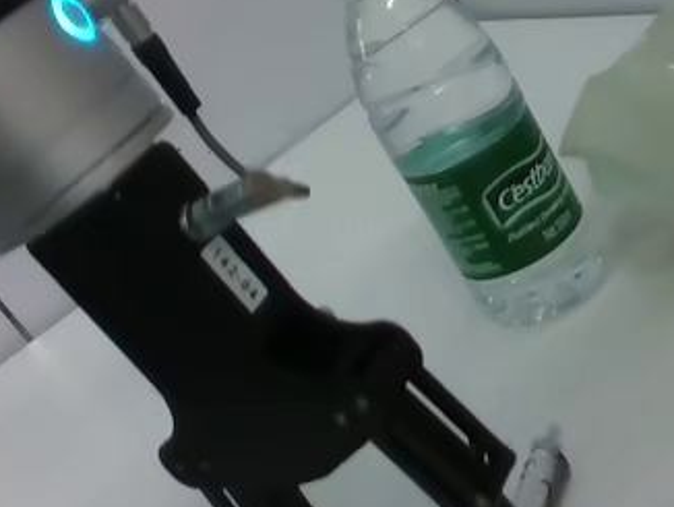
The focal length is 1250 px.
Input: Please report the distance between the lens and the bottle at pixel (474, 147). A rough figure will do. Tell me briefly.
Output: The distance from the camera to the bottle at pixel (474, 147) is 48 centimetres.
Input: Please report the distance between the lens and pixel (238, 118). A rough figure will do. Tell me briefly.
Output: The distance from the camera to pixel (238, 118) is 92 centimetres.
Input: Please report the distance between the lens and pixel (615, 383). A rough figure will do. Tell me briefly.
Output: The distance from the camera to pixel (615, 383) is 46 centimetres.
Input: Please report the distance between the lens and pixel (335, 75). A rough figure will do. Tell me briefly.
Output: The distance from the camera to pixel (335, 75) is 95 centimetres.
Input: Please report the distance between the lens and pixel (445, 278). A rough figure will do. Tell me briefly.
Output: The distance from the camera to pixel (445, 278) is 61 centimetres.
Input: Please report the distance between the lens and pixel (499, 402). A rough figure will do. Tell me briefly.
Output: The distance from the camera to pixel (499, 402) is 49 centimetres.
